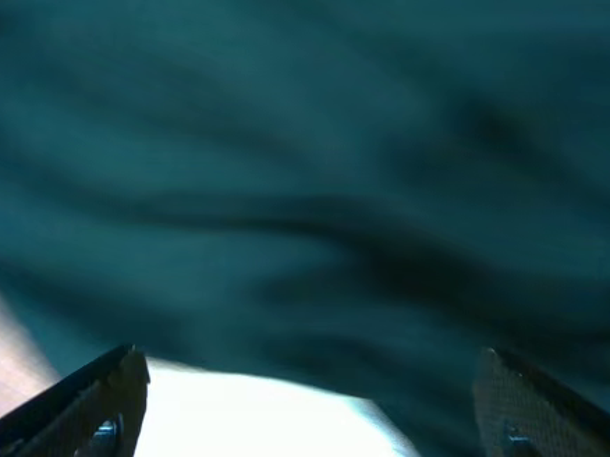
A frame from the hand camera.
axial distance tip to the cloth at x=308, y=170 - 4.0 inches
